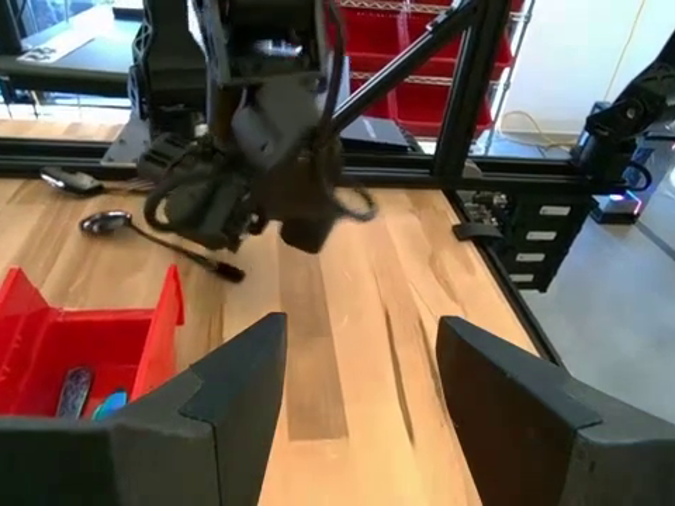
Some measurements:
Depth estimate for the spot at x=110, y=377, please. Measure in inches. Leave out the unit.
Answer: 13.3
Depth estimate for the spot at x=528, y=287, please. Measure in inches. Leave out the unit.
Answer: 29.3
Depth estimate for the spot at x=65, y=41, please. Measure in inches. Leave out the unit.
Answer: 41.3
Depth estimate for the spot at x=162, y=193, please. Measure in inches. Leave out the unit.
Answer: 13.9
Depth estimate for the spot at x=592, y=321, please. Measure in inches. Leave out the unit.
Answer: 70.6
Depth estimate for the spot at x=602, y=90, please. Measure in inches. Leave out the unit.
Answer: 108.6
